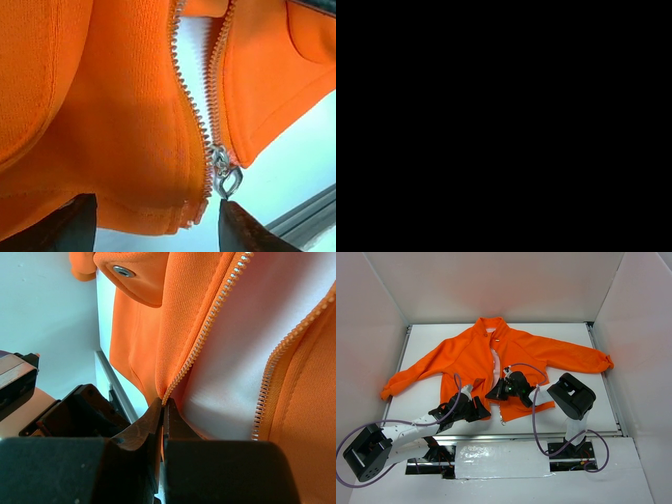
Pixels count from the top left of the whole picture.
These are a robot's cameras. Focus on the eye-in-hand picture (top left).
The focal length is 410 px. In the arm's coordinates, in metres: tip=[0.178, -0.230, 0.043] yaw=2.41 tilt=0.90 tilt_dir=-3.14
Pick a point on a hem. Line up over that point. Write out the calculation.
Hem: pixel (139, 217)
Where the gripper would land: (154, 206)
Error right in the image ≈ -0.003 m
Error up in the image ≈ -0.005 m
Image right, in the arm's axes = (cos(yaw), sin(yaw)) = (cos(2.41), sin(2.41)) = (-0.744, 0.668)
Image up, in the arm's axes = (-sin(yaw), cos(yaw)) = (-0.668, -0.744)
Move = error right * image right + error up * image up = -0.003 * (-0.744, 0.668) + (-0.005) * (-0.668, -0.744) = (0.006, 0.002) m
Target = tip + move = (0.178, -0.230) + (0.006, 0.002) = (0.184, -0.228) m
Distance to move = sqrt(0.006^2 + 0.002^2) = 0.006 m
Lined up before moving (within 0.02 m)? 0.006 < 0.02, so yes
